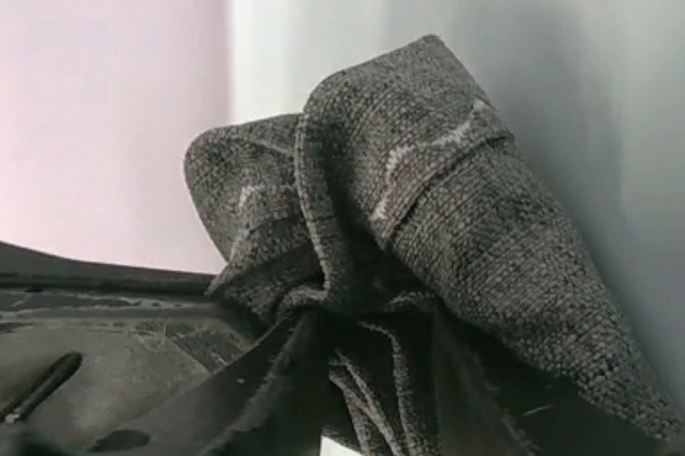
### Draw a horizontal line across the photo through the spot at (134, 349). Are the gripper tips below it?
no

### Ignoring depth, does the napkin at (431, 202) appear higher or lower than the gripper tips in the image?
higher

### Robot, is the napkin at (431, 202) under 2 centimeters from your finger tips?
no

